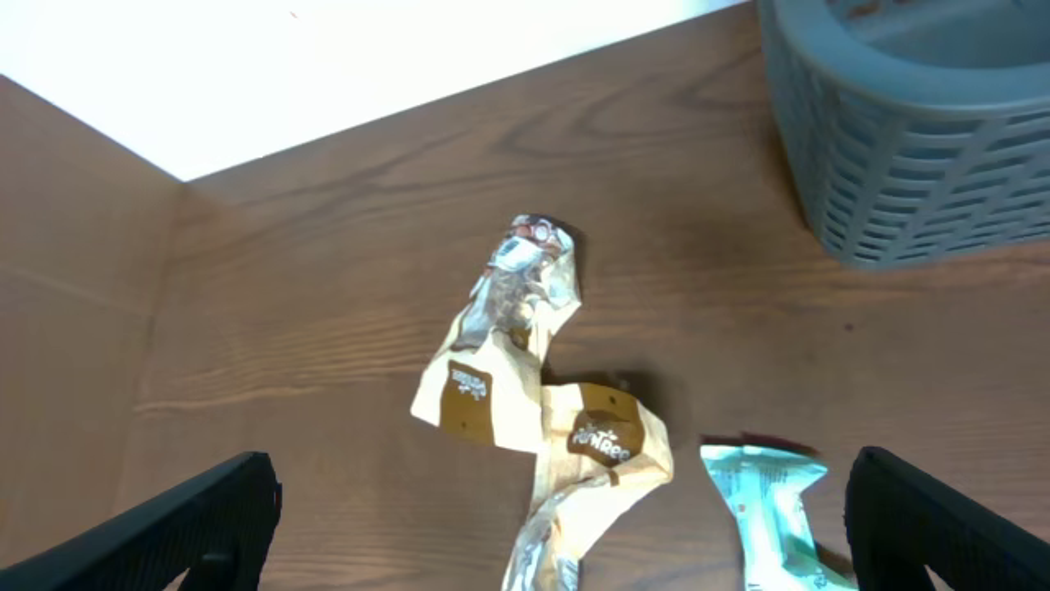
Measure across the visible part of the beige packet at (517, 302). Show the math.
True span: about 21.9 cm
Endpoints: (472, 439), (545, 219)
Apparent span = sqrt((545 - 472)^2 + (439 - 219)^2) = 232 px
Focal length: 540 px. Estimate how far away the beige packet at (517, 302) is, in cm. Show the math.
Distance = focal length * true span / apparent span = 540 * 21.9 / 232 = 51.0 cm
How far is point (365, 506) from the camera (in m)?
0.51
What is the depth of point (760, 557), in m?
0.35
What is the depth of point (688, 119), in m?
0.54
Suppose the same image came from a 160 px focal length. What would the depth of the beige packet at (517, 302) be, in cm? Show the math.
Distance = focal length * true span / apparent span = 160 * 21.9 / 232 = 15.1 cm
